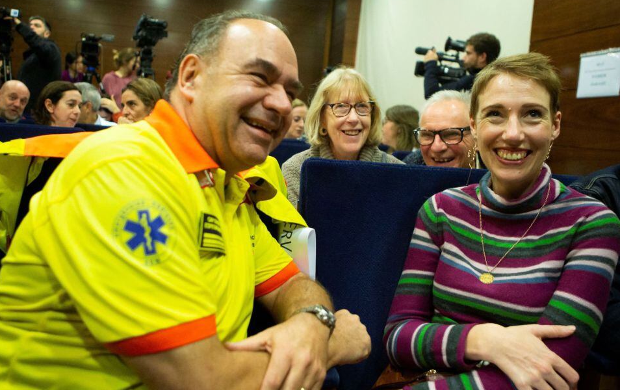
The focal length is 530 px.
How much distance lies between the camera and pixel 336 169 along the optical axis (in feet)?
4.64

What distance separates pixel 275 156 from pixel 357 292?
4.80 feet

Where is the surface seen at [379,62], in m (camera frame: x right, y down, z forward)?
(1.00, -1.92, 7.73)

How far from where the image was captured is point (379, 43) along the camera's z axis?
7740 mm

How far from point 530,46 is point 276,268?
3485mm

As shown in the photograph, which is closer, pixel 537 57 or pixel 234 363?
pixel 234 363

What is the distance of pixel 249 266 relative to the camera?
1.04 metres

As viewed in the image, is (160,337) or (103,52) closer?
(160,337)

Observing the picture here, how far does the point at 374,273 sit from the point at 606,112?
2.51 metres

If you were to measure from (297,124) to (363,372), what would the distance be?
4.12m

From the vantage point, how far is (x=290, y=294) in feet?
3.71

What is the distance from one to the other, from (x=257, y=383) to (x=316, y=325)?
19 cm

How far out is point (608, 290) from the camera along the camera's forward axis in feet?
3.63

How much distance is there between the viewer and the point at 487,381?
1031 millimetres

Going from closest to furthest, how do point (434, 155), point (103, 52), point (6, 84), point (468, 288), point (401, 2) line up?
point (468, 288), point (434, 155), point (6, 84), point (401, 2), point (103, 52)

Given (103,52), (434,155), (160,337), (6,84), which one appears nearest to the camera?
(160,337)

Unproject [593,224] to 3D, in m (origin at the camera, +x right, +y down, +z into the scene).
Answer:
(0.60, 0.06, 1.14)

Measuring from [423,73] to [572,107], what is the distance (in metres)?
1.42

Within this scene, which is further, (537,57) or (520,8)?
(520,8)

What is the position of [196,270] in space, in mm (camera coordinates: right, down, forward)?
(-167, 111, 770)

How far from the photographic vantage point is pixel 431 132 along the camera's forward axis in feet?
7.04

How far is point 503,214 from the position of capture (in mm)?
1234

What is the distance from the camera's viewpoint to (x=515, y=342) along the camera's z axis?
3.35ft
